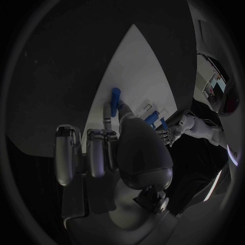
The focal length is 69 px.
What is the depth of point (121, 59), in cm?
8.0
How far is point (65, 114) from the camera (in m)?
0.11
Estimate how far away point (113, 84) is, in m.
0.11
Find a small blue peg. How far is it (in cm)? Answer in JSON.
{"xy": [115, 95], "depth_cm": 10.8}
